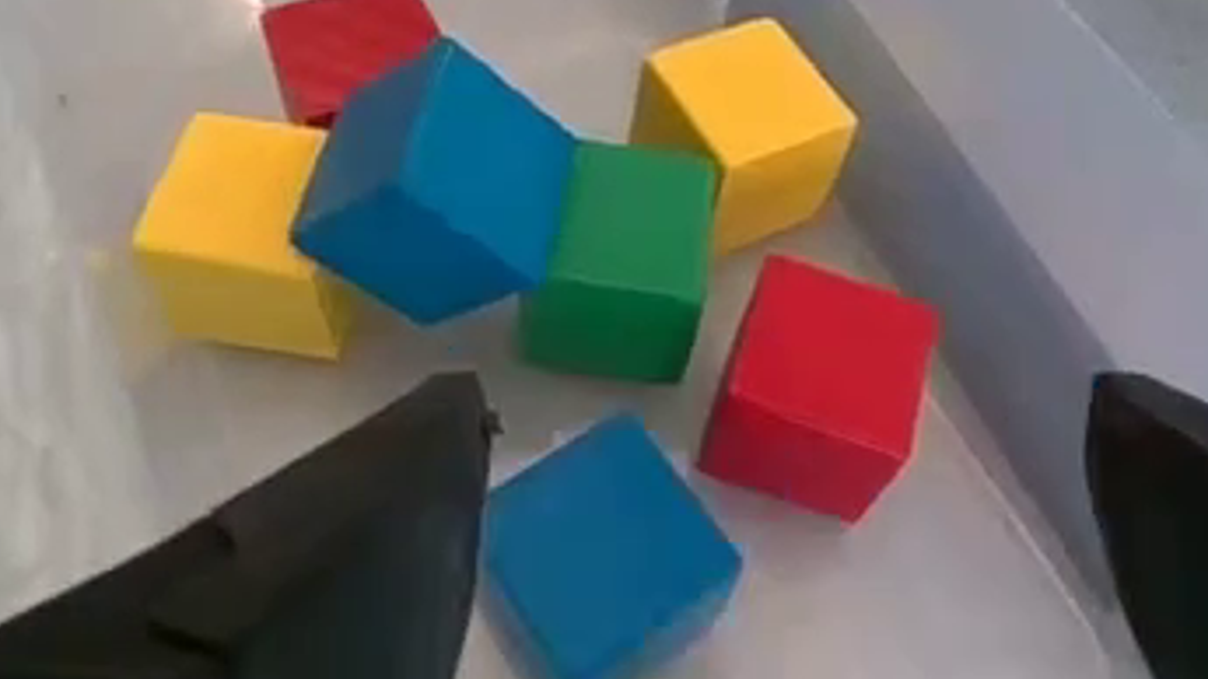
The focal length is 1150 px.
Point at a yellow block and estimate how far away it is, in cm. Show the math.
Pixel: (246, 295)
Edges: (233, 341), (264, 123)
Span in pixels = sqrt((264 - 233)^2 + (341 - 123)^2) = 220 px
Physical span ≈ 3.9 cm
Distance from the camera = focal length * physical span / span in pixels = 1150 * 3.9 / 220 = 20.4 cm
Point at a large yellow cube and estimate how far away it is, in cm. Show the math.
Pixel: (737, 103)
Edges: (677, 44), (810, 215)
Span in pixels = sqrt((810 - 677)^2 + (215 - 44)^2) = 217 px
Physical span ≈ 4.2 cm
Distance from the camera = focal length * physical span / span in pixels = 1150 * 4.2 / 217 = 22.3 cm
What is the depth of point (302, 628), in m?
0.066
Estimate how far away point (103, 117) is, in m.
0.242
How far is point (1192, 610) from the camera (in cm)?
8.8
